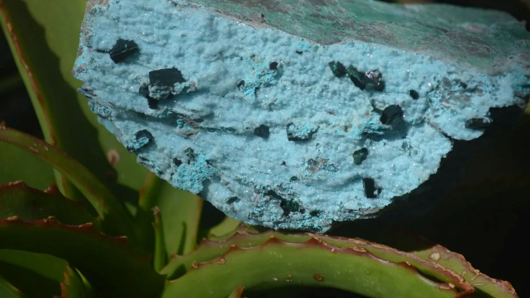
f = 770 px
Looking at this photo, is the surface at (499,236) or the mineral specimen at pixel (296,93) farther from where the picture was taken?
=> surface at (499,236)
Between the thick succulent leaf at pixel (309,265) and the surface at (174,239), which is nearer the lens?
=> thick succulent leaf at pixel (309,265)
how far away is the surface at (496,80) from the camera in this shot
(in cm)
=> 19.5
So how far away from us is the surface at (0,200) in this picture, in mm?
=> 207
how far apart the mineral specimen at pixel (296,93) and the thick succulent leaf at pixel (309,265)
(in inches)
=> 1.8
